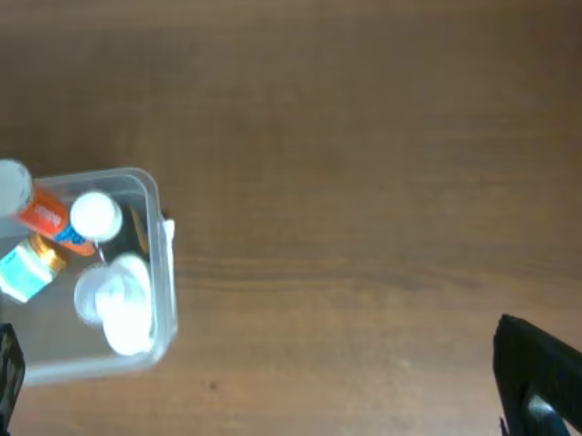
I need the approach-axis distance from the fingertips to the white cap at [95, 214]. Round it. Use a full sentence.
For the fingertips to be even with the white cap at [95, 214], the arm must advance 18 cm.
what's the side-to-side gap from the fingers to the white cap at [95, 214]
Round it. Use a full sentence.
The off-center distance of the white cap at [95, 214] from the gripper centerline is 9 cm left.
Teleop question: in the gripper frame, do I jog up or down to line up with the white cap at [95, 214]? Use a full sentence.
In the tool frame, pointing straight at the white cap at [95, 214] requires the gripper to move down.
